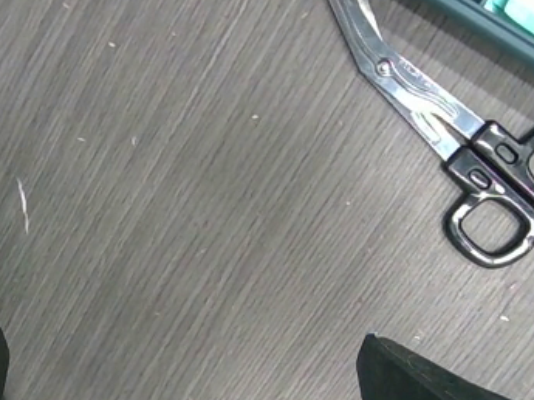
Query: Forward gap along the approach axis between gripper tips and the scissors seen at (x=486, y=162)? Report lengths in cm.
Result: About 10.1 cm along the axis.
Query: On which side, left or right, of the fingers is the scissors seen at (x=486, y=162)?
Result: The answer is right.
